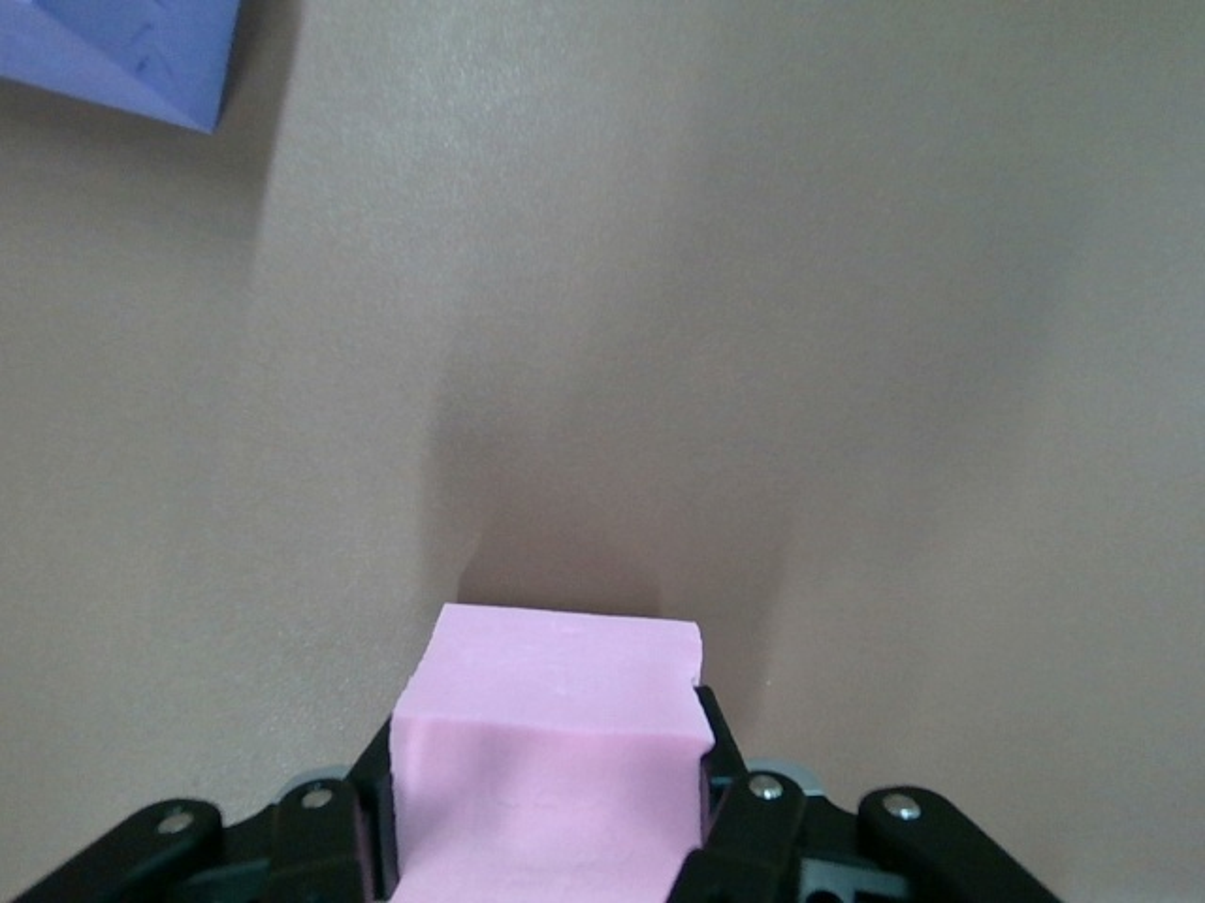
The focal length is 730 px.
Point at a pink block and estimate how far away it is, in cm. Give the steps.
Location: (550, 738)
Endpoints: (392, 753), (703, 753)
Size in the image = 703 - 392 = 311 px
Real size ~ 5.3 cm
Distance = focal length * real size / size in the image = 730 * 5.3 / 311 = 12.4 cm
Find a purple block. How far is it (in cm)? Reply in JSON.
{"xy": [147, 57], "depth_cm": 14.2}
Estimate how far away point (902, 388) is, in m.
0.185
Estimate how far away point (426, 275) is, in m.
0.176
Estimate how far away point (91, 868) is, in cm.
9.6
